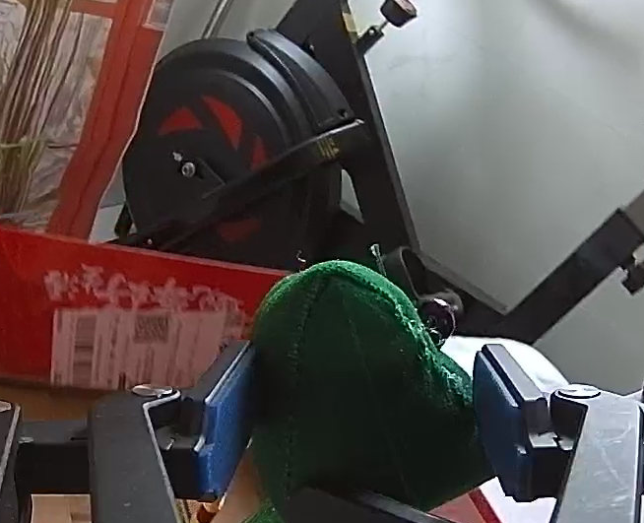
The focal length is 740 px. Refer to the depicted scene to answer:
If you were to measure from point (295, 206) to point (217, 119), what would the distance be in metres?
0.223

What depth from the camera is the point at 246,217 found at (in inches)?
51.57

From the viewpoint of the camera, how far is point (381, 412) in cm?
13.9

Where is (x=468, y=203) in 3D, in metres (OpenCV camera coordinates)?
(0.282, -0.111, 1.392)

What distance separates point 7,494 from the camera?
0.260 feet

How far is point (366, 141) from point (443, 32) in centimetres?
36.0

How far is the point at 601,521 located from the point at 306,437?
80mm

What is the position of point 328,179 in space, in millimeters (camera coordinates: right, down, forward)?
(10, -136, 1217)

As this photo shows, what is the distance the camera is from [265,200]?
4.199ft

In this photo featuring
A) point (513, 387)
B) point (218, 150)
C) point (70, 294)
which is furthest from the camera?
point (218, 150)

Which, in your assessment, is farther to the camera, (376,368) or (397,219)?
(397,219)

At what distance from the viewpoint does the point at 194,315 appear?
1.569 feet

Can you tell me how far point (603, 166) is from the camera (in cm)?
121.5

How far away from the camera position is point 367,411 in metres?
0.140

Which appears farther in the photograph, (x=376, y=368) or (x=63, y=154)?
(x=63, y=154)

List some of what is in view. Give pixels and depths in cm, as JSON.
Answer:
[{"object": "red cardboard box", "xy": [64, 307], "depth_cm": 44.7}, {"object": "black exercise bike", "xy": [281, 130], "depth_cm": 122.9}, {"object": "green fabric pouch", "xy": [350, 386], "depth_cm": 13.9}]

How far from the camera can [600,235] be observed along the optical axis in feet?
3.236
